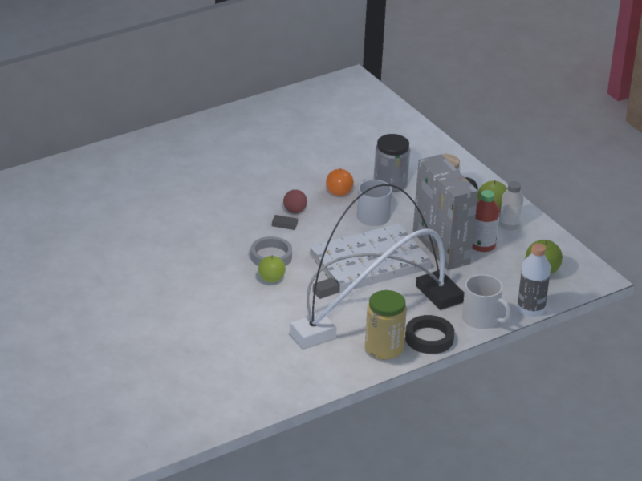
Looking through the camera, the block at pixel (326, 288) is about 4.43 meters away.
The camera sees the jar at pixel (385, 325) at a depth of 4.20 meters.
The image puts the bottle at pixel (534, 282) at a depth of 4.36 meters.
